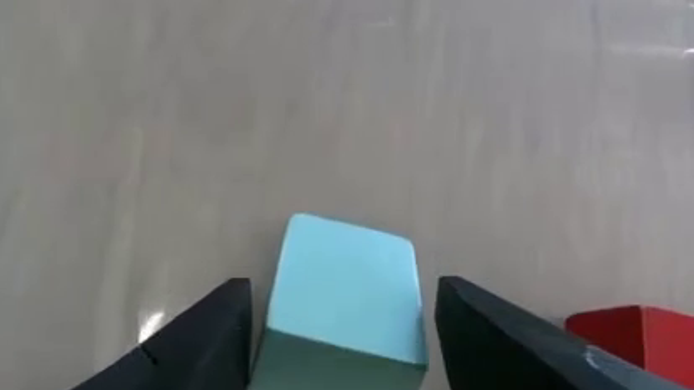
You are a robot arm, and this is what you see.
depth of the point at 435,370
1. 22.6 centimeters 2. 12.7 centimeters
2
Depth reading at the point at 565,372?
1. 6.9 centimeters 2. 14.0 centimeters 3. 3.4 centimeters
1
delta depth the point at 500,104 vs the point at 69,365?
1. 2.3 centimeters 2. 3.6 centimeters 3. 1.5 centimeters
2
